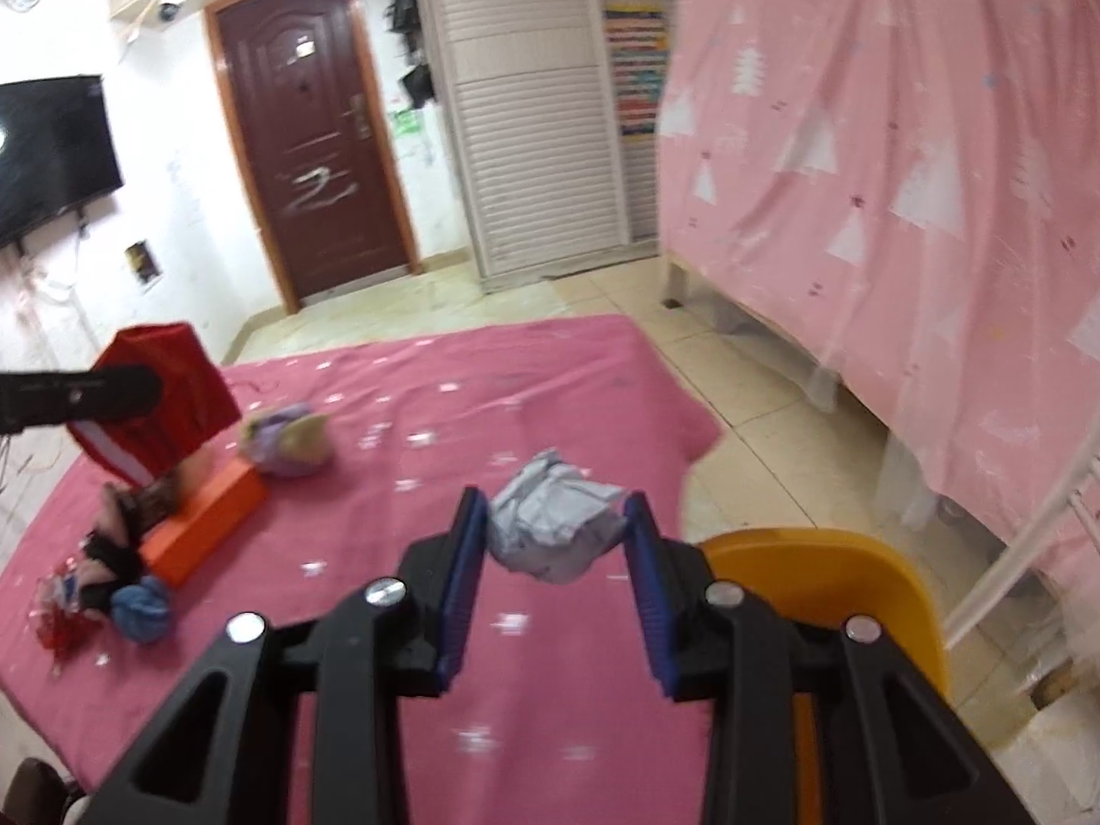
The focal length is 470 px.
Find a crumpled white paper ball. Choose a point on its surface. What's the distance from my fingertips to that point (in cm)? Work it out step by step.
Where the fingertips would meet: at (557, 524), depth ≈ 12.9 cm
Crumpled white paper ball: at (553, 517), depth ≈ 10.2 cm
Ahead = object depth − fingertip depth = 10.2 − 12.9 = -2.7 cm
Right of the fingertips ≈ -0.1 cm
Down from the fingertips ≈ -0.9 cm
Straight-line distance = √(ahead² + right² + down²) = √((-2.7)² + (-0.1)² + (-0.9)²) = 2.8 cm
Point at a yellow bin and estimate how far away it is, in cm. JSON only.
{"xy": [837, 578], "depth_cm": 29.2}
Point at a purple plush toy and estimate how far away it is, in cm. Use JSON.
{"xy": [285, 440], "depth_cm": 24.1}
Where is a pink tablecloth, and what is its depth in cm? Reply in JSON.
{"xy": [469, 402], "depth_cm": 29.2}
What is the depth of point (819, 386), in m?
1.093
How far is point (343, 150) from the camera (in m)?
2.230
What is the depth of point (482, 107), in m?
1.772
